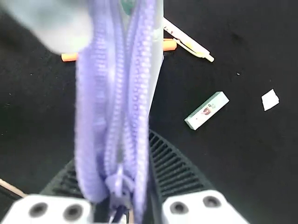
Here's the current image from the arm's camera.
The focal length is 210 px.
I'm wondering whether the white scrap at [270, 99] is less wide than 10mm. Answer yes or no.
no
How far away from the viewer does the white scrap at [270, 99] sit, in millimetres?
That's 295mm.
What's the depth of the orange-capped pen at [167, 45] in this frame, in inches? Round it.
11in or so.
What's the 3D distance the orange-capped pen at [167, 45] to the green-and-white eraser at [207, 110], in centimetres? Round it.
Looks like 10cm.
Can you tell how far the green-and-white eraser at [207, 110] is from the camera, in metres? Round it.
0.28m or so.
